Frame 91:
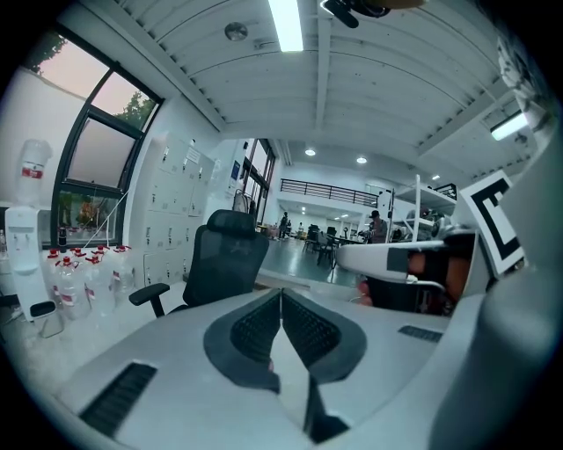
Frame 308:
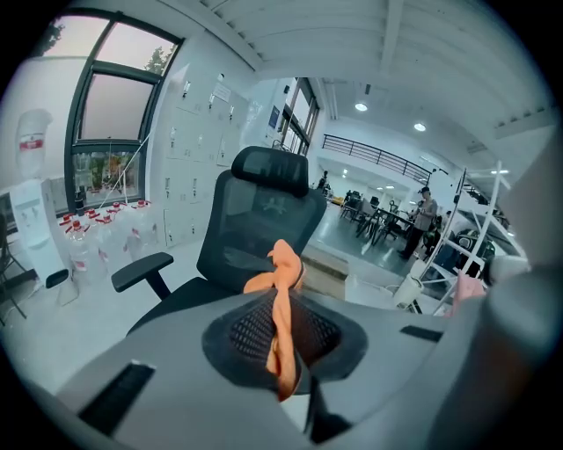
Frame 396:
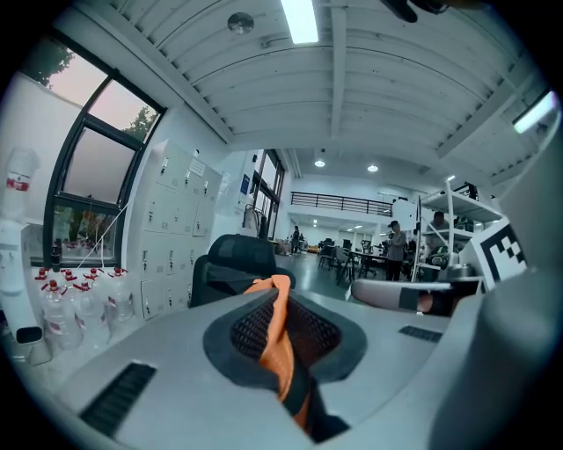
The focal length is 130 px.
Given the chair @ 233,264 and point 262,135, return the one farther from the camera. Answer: point 262,135
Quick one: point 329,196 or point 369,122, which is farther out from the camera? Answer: point 329,196
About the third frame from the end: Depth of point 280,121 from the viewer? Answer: roughly 199 cm
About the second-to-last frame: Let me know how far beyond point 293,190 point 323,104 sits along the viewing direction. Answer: roughly 366 cm
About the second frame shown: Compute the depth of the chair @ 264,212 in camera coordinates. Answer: roughly 56 cm
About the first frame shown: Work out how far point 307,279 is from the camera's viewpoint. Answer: roughly 198 cm
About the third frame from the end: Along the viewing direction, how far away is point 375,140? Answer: roughly 174 cm
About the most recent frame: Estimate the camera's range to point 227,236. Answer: roughly 65 cm
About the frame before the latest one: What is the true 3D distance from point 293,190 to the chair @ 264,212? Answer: roughly 15 cm
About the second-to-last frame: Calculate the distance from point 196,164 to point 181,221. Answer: roughly 62 cm
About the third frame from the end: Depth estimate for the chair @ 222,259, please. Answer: roughly 81 cm
